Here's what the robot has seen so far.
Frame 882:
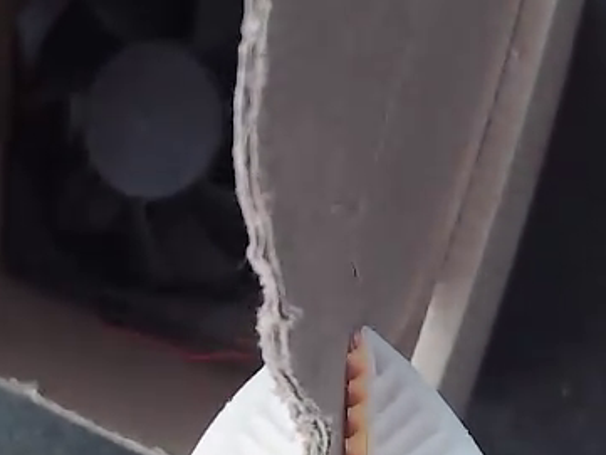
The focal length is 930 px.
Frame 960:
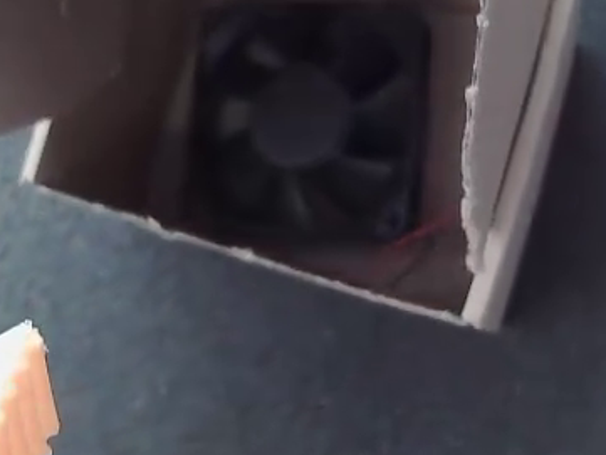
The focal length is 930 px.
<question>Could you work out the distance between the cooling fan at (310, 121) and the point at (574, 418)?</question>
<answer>About 16.1 centimetres</answer>
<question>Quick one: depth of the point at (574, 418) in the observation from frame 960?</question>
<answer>About 34.9 centimetres</answer>
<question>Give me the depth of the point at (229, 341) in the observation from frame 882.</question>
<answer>About 26.7 centimetres</answer>
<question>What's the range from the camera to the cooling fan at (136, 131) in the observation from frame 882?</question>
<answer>About 25.0 centimetres</answer>
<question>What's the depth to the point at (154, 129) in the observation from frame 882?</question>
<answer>About 24.8 centimetres</answer>
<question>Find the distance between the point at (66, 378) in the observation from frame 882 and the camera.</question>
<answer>About 22.0 centimetres</answer>
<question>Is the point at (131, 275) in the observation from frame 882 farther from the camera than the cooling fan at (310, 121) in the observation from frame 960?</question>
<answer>Nope</answer>
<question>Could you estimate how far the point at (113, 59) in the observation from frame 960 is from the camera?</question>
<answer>About 35.7 centimetres</answer>
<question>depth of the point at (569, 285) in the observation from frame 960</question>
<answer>About 35.6 centimetres</answer>
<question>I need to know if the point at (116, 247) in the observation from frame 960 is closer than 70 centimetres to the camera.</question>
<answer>Yep</answer>
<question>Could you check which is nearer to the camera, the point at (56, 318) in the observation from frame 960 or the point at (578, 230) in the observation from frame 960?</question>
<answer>The point at (578, 230) in the observation from frame 960</answer>
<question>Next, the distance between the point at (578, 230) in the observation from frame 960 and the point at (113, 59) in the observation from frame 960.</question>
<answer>About 19.8 centimetres</answer>
